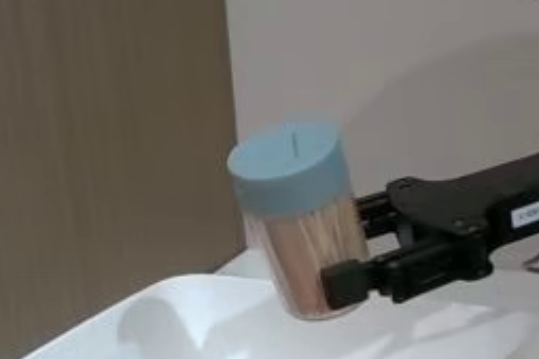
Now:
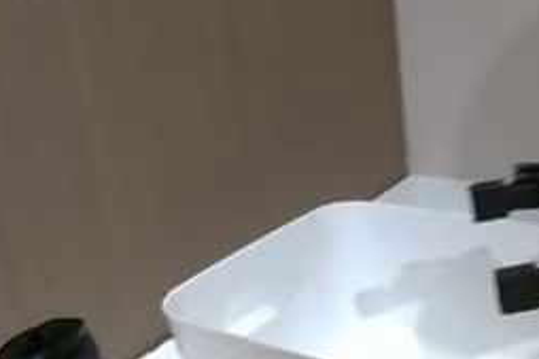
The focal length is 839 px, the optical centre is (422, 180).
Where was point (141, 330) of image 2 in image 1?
out of view
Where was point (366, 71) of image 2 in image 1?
[204, 143]
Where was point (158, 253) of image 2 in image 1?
out of view
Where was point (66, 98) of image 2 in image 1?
out of view
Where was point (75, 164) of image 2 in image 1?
out of view
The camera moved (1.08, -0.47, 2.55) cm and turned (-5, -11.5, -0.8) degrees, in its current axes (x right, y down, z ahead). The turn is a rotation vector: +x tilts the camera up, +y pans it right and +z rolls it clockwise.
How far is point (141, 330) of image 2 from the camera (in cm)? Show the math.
In image 1: out of view, so can't triangulate
Depth ≈ 66.6 cm
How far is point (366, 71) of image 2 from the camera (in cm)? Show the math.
In image 1: (204, 143)
Lens distortion: small
Corrected for the turn = (204, 143) rotated by (5, 11.5, 0.8) degrees = (377, 69)
Disparity in x = 377 − 366 = 11 px
Pixels from centre = 377 − 422 = -45 px
Depth = (focal length × move right − pixels from centre × move ahead) ÷ disparity = (839 × 1.08 − (-45) × 2.55) ÷ 11 = (906.12 − (-114.75)) ÷ 11 = 1020.87 ÷ 11 = 92.8 cm
